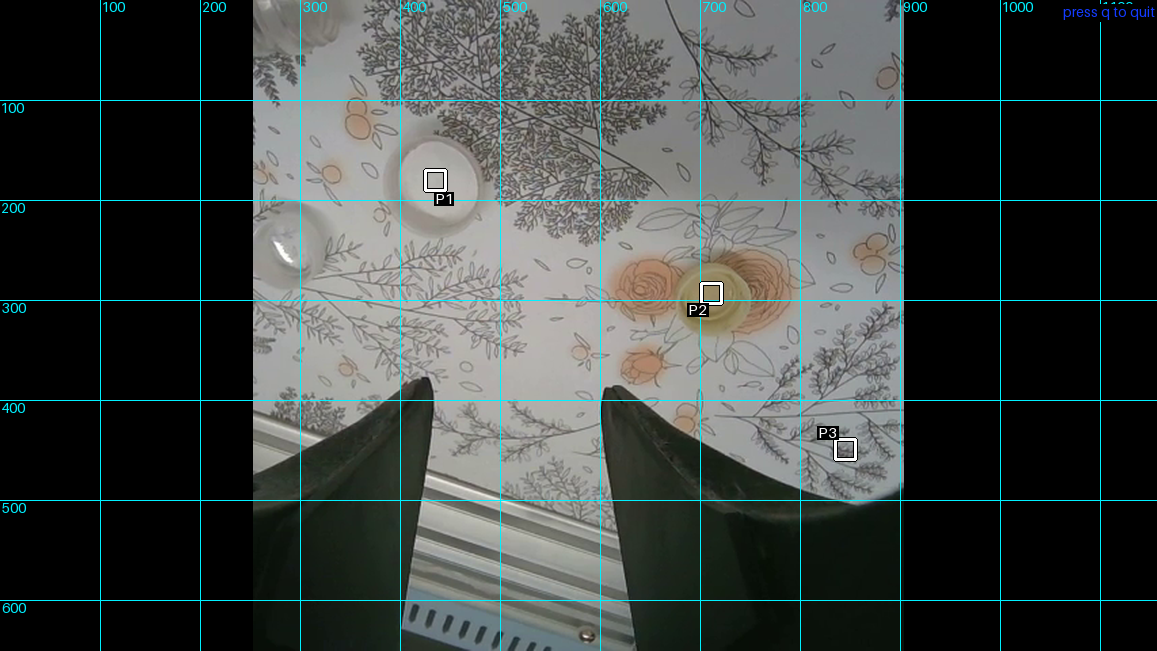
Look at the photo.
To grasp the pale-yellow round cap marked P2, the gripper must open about 3.1 cm.
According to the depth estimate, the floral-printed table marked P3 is 25.7 cm from the camera.
